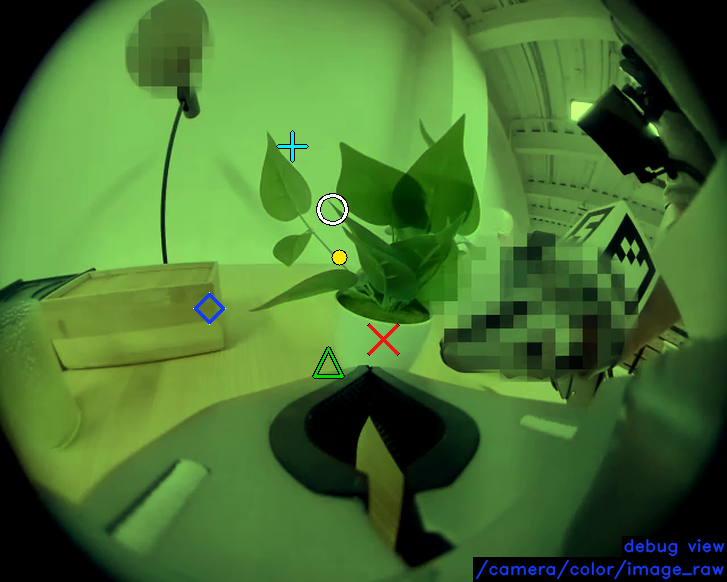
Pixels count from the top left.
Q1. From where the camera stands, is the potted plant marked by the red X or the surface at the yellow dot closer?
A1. The potted plant marked by the red X.

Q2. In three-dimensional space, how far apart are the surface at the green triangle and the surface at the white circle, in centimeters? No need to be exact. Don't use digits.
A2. Sixty-two centimetres.

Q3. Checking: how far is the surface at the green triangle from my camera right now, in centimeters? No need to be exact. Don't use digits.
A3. Eighteen centimetres.

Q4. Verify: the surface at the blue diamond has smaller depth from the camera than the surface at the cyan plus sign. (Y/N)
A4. Y.

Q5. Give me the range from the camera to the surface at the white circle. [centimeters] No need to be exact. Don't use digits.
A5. Sixty-five centimetres.

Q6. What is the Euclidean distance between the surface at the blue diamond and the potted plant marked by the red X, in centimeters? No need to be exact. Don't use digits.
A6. Seventeen centimetres.

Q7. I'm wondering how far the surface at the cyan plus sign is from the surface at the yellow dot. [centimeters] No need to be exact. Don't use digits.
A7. Forty-seven centimetres.

